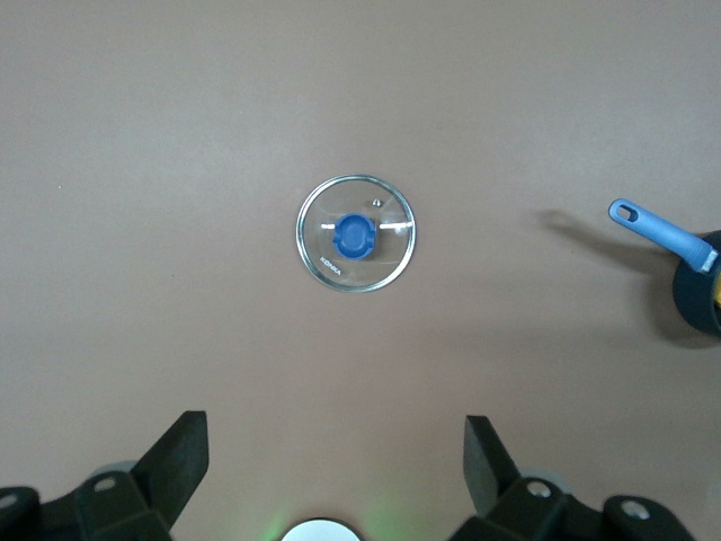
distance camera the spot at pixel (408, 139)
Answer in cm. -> About 62.1 centimeters from the camera.
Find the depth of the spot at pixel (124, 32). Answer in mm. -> I'd say 603 millimeters.
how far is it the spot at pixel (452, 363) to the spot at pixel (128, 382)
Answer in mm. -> Approximately 505 millimeters.
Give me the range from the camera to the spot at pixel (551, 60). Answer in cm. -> Estimated at 60.3 centimeters.
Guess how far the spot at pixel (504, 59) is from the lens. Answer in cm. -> I'd estimate 60.3 centimeters.
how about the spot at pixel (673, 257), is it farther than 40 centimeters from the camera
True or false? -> True
